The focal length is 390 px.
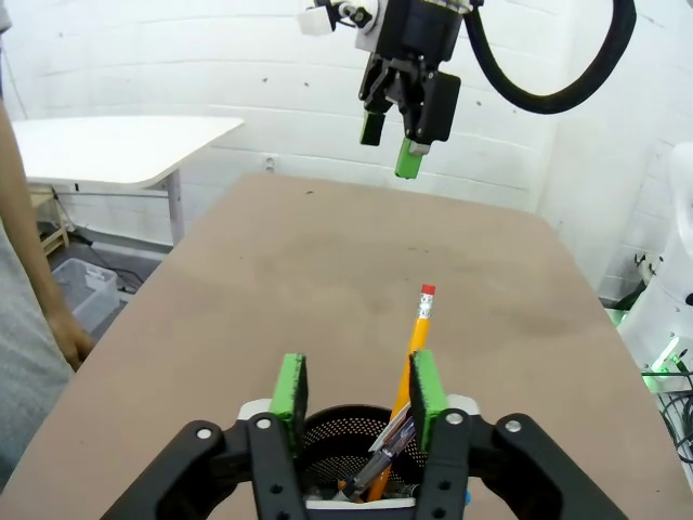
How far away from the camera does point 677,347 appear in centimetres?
50.7

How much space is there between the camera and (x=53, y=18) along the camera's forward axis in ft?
4.155

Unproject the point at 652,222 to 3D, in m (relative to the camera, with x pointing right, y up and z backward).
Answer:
(1.555, 0.219, -1.554)

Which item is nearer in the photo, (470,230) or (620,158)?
(470,230)

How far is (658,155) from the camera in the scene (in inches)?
53.91

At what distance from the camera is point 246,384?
312mm

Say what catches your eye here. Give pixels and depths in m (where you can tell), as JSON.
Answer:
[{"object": "pen holder", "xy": [352, 455], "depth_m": 0.200}, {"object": "pens", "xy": [401, 433]}]

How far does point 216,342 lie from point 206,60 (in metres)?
1.481

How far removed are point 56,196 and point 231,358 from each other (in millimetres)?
2278

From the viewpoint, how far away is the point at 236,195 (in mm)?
605

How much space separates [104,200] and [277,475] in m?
2.264

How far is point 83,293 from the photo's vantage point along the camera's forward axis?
156.4 cm

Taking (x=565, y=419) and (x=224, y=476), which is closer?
(x=224, y=476)

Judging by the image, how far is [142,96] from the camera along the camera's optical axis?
59.28 inches

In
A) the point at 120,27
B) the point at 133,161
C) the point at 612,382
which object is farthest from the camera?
the point at 120,27

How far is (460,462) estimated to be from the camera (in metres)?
0.083

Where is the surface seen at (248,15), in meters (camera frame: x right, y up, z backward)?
(-0.385, 0.986, -1.299)

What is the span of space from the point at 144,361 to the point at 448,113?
33.8cm
